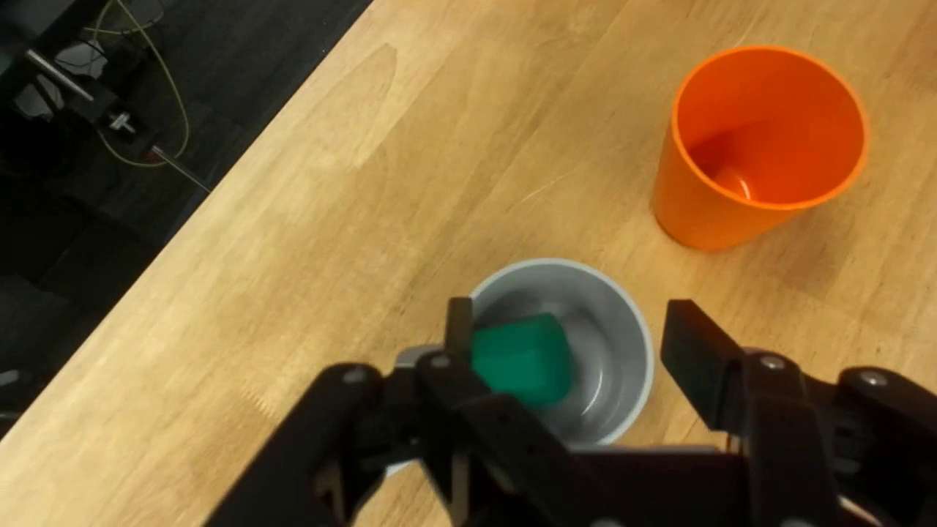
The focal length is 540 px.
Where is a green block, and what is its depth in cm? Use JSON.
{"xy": [523, 358], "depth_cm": 24.1}
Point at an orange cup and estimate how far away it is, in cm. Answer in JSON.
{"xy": [769, 140], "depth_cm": 27.2}
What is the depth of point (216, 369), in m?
0.30
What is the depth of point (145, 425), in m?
0.29
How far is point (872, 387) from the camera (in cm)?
11.1
